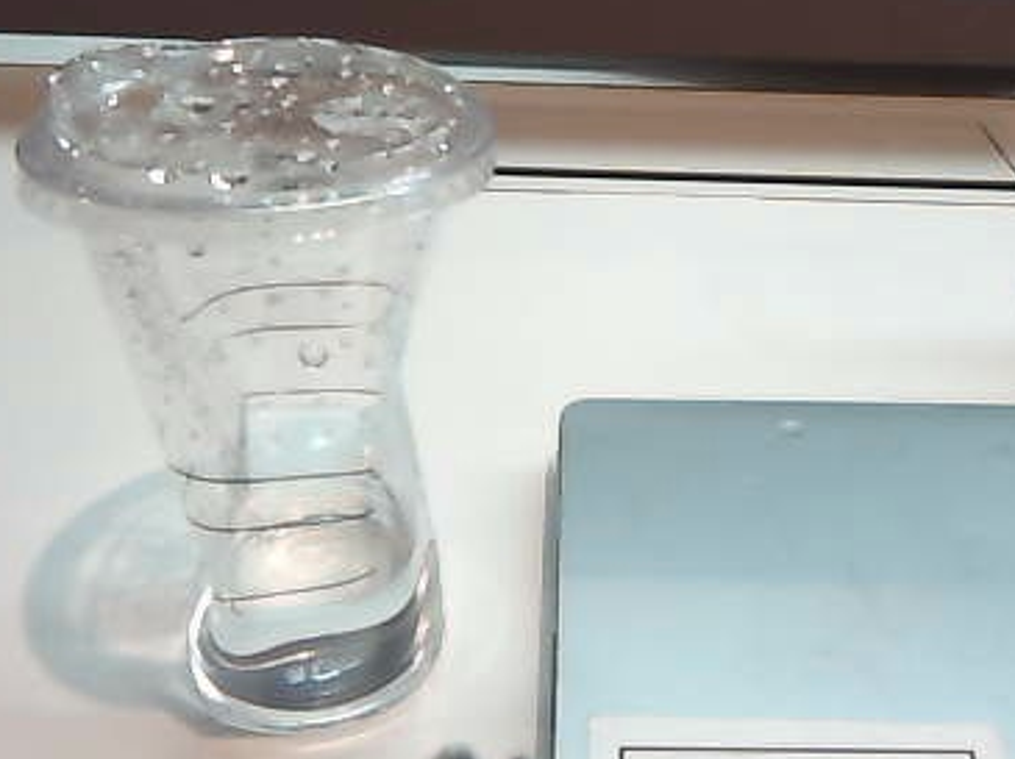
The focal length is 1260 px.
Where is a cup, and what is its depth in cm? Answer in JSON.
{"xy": [257, 184], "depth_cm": 22.9}
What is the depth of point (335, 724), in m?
0.305
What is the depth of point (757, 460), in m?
0.376
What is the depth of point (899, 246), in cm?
56.0
